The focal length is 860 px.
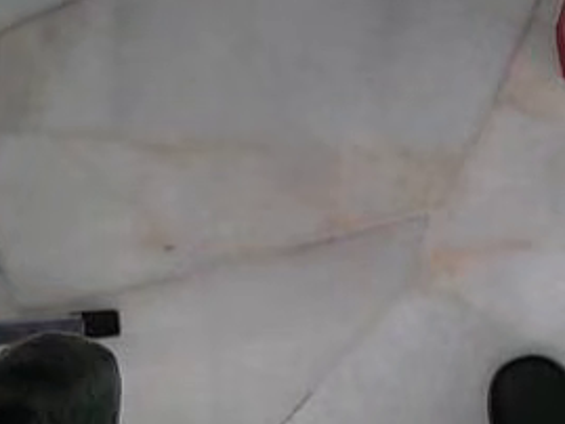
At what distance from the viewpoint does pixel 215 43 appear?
0.706 m

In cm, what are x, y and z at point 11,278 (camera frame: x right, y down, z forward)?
(-22.4, 5.7, 72.6)

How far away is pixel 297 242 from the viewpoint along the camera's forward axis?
67.3cm

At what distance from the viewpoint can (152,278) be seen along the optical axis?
697 millimetres

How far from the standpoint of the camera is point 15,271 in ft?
2.383

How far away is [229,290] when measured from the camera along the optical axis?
2.234 feet

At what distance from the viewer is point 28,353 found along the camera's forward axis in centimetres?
9.0

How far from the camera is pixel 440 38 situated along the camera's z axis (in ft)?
2.179

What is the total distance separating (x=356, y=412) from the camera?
648 millimetres

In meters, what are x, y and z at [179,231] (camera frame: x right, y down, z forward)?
(-0.081, 0.017, 0.696)

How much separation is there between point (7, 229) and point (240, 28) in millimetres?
255

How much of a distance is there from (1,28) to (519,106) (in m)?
0.433

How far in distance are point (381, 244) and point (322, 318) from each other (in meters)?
0.073

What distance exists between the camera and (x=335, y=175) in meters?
0.672

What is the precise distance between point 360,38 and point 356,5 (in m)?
0.027

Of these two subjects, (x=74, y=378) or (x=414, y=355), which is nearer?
(x=74, y=378)

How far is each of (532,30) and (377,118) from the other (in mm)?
133

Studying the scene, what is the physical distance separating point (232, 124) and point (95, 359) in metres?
0.607

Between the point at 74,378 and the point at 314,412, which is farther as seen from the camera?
the point at 314,412

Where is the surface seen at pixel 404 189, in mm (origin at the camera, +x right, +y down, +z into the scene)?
(94, -16, 658)
